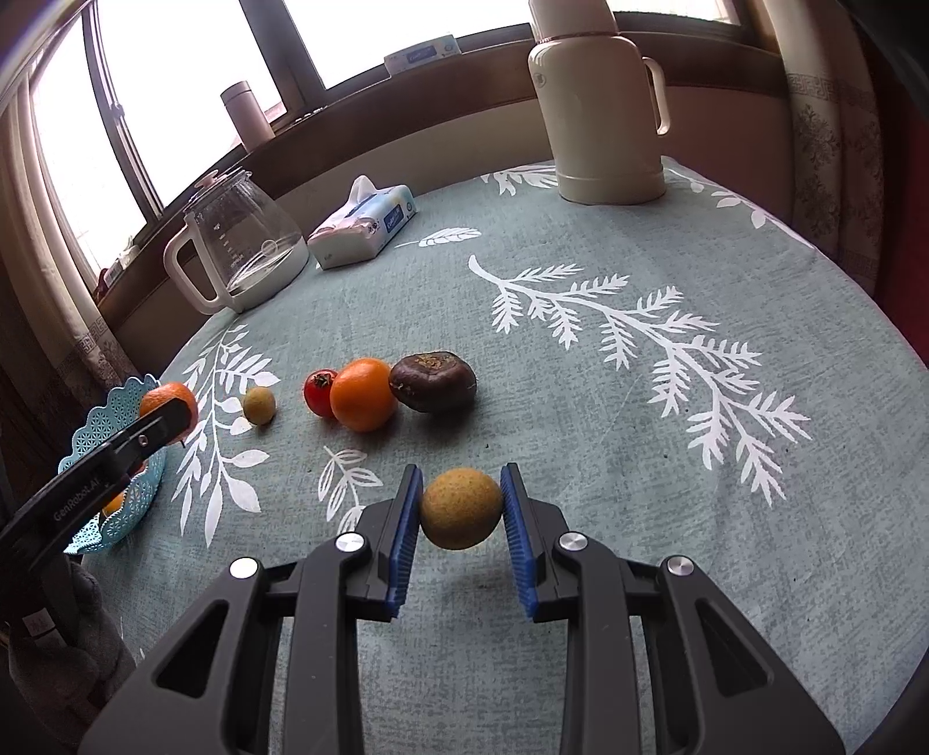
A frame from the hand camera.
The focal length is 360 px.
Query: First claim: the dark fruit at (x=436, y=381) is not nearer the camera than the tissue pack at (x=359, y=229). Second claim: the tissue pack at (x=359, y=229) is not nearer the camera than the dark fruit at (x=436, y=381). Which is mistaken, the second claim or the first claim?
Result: the first claim
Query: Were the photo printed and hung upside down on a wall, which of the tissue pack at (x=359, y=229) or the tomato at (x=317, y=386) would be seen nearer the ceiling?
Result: the tomato
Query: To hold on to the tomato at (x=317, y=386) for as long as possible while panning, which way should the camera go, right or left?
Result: left
